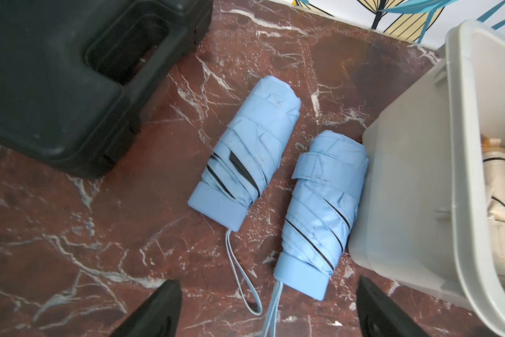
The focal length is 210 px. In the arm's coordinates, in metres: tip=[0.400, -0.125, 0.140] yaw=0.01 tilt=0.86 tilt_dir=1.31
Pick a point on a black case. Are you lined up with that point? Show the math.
Black case: pixel (60, 38)
Going straight down, the gripper lands at: (228, 266)
Error right in the picture ≈ -0.145 m
Error up in the picture ≈ 0.156 m
Picture right, in the arm's axes = (cos(yaw), sin(yaw)) = (cos(0.01), sin(0.01)) = (1.000, 0.010)
Picture up, in the arm's axes = (-sin(yaw), cos(yaw)) = (-0.010, 1.000)
Move = error right · picture right + error up · picture up = -0.145 · (1.000, 0.010) + 0.156 · (-0.010, 1.000) = (-0.147, 0.155) m
Goal = tip + move = (0.400, -0.125) + (-0.147, 0.155) = (0.253, 0.030) m
Length of the move = √((-0.147)² + 0.155²) = 0.214 m
Lined up (within 0.02 m)? 0.214 ≥ 0.02, so no
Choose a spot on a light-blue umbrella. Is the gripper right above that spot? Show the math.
Light-blue umbrella: pixel (331, 168)
Going straight down, the gripper lands at: (228, 266)
Error right in the picture ≈ 0.096 m
Error up in the picture ≈ 0.090 m
Picture right, in the arm's axes = (cos(yaw), sin(yaw)) = (cos(0.01), sin(0.01)) = (1.000, 0.010)
Picture up, in the arm's axes = (-sin(yaw), cos(yaw)) = (-0.010, 1.000)
Move = error right · picture right + error up · picture up = 0.096 · (1.000, 0.010) + 0.090 · (-0.010, 1.000) = (0.095, 0.091) m
Goal = tip + move = (0.400, -0.125) + (0.095, 0.091) = (0.495, -0.034) m
Length of the move = √(0.095² + 0.091²) = 0.132 m
Lined up (within 0.02 m)? 0.132 ≥ 0.02, so no
